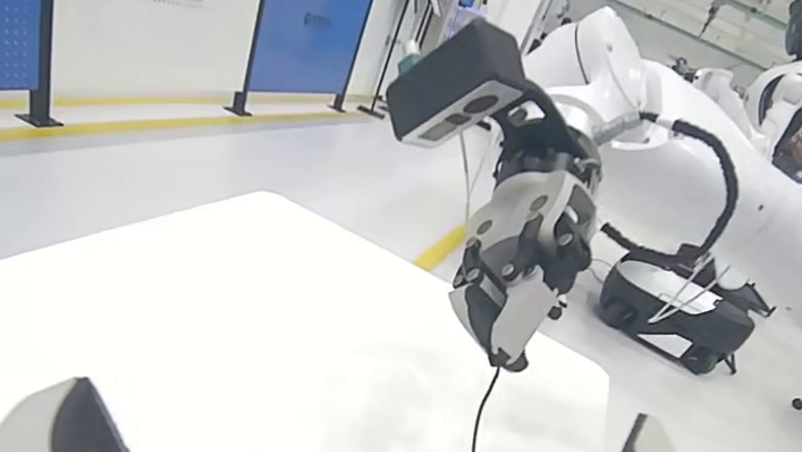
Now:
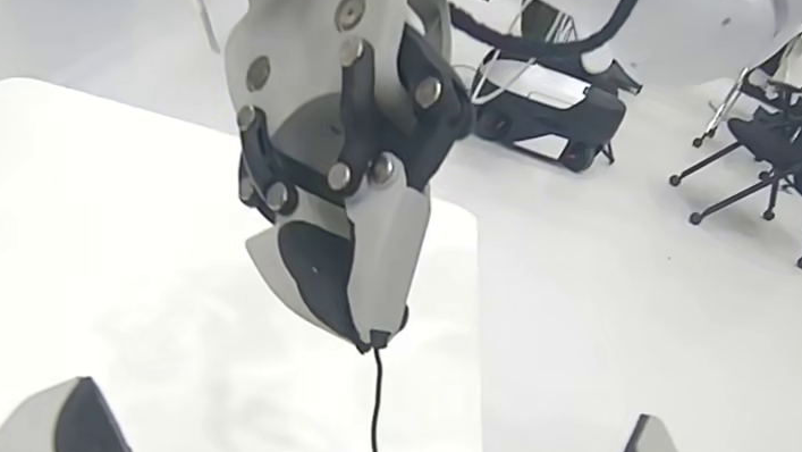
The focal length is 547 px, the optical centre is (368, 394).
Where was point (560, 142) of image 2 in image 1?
[684, 343]
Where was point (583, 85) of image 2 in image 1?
[714, 297]
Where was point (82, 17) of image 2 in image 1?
[288, 160]
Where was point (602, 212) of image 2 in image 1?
[720, 417]
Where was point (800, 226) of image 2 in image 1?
out of view
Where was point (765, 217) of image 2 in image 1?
out of view
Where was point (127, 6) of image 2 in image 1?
[325, 159]
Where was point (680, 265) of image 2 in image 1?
out of view
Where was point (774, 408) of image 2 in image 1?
out of view
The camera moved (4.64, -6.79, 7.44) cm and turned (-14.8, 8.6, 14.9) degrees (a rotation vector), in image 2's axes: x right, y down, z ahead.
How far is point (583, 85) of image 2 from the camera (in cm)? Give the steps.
In image 1: (714, 297)
Lens distortion: small
Corrected for the turn = (714, 297) rotated by (14.8, -8.6, -14.9) degrees = (582, 76)
Disparity in y = 76 - 85 = -9 px, too small to triangulate
Depth ≈ 229.8 cm
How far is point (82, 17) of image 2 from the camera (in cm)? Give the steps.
In image 1: (288, 160)
Lens distortion: too large to triangulate
Depth ≈ 231.3 cm
